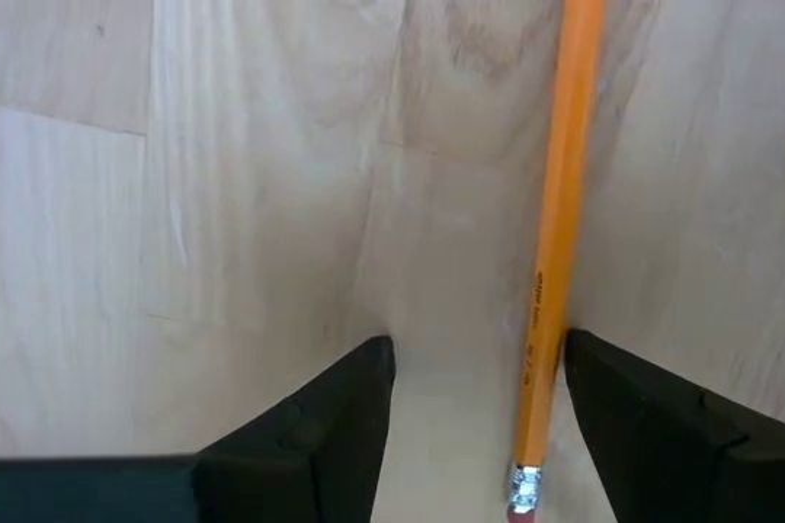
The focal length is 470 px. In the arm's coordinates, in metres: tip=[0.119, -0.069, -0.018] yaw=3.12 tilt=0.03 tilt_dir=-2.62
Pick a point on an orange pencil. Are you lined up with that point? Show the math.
Orange pencil: at (550, 292)
Going straight down, the gripper lands at: (473, 348)
Gap right in the picture: about 0.013 m
Gap up in the picture: about 0.020 m
Picture right, in the arm's axes = (cos(yaw), sin(yaw)) = (cos(3.12), sin(3.12)) = (-1.000, 0.022)
Picture up, in the arm's axes = (-sin(yaw), cos(yaw)) = (-0.022, -1.000)
Move = gap right * picture right + gap up * picture up = 0.013 * (-1.000, 0.022) + 0.020 * (-0.022, -1.000) = (-0.013, -0.020) m
Goal = tip + move = (0.119, -0.069) + (-0.013, -0.020) = (0.106, -0.089) m
Distance to move = sqrt((-0.013)^2 + (-0.020)^2) = 0.024 m
Lined up (within 0.02 m)? 0.024 >= 0.02, so no
